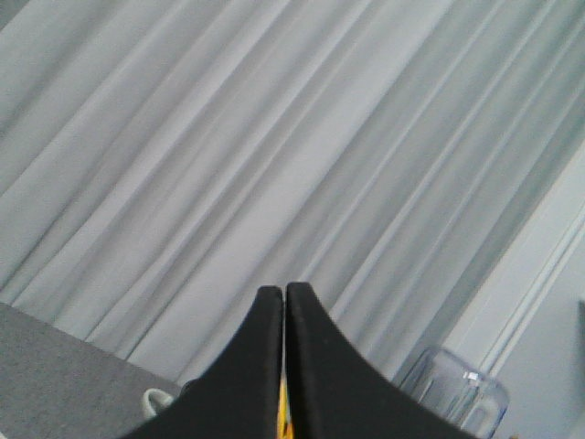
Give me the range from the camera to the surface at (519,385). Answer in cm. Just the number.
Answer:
132.0
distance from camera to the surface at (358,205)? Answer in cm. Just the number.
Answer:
97.0
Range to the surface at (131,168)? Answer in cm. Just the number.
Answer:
77.8
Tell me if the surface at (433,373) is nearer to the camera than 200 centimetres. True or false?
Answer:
True.
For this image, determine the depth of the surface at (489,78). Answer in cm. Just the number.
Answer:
104.6
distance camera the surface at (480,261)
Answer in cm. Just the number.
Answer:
114.9
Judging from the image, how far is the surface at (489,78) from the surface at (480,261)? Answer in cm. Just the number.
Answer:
44.6
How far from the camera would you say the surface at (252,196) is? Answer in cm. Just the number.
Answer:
89.3
